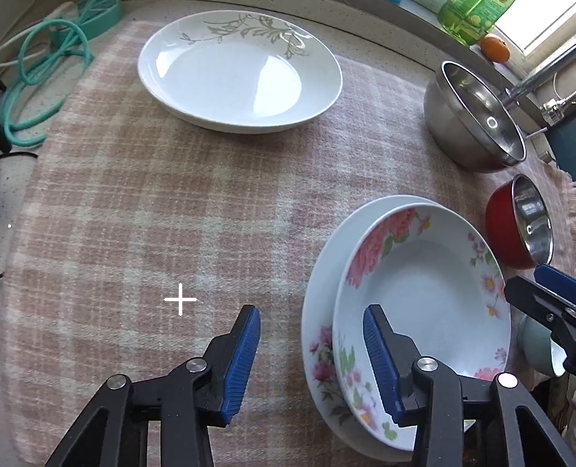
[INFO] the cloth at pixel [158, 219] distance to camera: 6.7 inches
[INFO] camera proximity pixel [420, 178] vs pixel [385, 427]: pixel [385, 427]
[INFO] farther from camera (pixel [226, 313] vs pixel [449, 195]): pixel [449, 195]
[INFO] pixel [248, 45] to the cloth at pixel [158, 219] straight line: 8.2 inches
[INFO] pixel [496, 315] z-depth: 7.3 inches
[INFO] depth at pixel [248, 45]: 9.6 inches
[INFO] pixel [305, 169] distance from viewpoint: 8.3 inches
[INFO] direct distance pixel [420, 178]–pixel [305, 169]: 4.8 inches
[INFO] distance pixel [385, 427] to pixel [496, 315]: 5.6 inches
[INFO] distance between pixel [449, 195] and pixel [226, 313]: 9.5 inches
